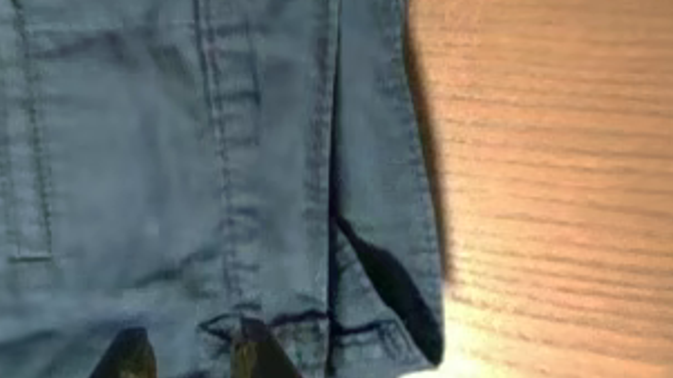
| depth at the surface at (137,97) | 21.1 cm |
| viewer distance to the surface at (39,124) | 21.5 cm |
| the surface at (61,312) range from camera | 23.2 cm |
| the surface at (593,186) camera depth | 21.5 cm |
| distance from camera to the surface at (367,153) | 21.4 cm |
